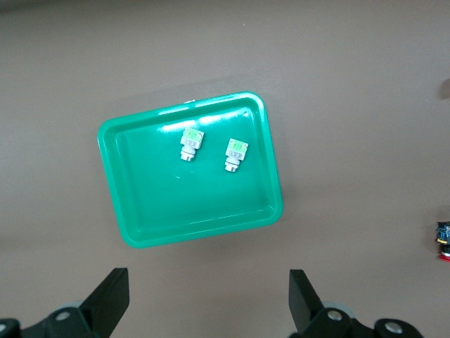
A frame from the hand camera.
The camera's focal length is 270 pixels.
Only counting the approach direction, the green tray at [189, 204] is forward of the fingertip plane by 404 millimetres.
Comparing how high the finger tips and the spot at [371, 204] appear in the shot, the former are lower.
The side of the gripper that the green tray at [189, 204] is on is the left.
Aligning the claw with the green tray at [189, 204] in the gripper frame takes 69 millimetres to the left and 41 millimetres down.
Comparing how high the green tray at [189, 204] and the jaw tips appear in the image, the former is higher.
